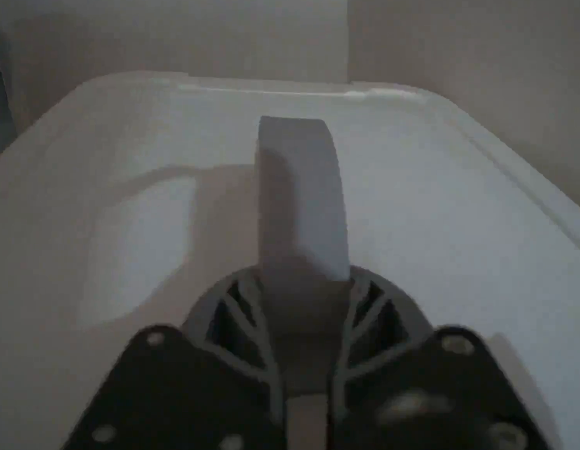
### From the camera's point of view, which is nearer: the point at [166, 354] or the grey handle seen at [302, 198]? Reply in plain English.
Looking at the point at [166, 354] and the grey handle seen at [302, 198], the camera sits closer to the point at [166, 354].

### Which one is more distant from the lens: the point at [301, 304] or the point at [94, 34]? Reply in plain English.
Seen from the camera, of the point at [301, 304] and the point at [94, 34] the further one is the point at [94, 34].

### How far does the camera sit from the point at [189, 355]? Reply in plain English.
The camera sees the point at [189, 355] at a depth of 8.0 cm.

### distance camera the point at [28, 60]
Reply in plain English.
Seen from the camera, the point at [28, 60] lies at a depth of 44.7 cm.

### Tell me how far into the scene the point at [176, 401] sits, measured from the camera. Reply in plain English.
The distance from the camera to the point at [176, 401] comes out to 6.8 cm.

